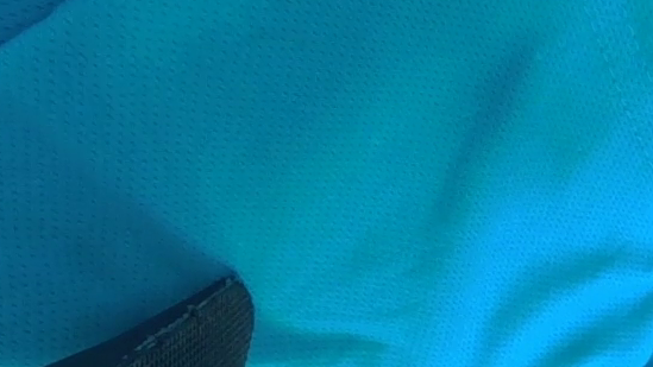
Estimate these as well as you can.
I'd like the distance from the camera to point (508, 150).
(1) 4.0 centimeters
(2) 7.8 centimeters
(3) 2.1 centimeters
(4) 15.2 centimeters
(4) 15.2 centimeters
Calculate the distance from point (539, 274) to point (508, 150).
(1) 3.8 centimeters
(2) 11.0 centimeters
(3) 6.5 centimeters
(1) 3.8 centimeters
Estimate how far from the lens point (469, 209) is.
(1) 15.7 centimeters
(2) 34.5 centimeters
(1) 15.7 centimeters
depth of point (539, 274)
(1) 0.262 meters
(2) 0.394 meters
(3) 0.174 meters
(3) 0.174 meters
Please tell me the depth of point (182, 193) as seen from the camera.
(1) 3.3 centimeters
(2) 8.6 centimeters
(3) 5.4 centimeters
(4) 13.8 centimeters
(4) 13.8 centimeters
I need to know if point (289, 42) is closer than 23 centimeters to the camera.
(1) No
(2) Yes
(2) Yes
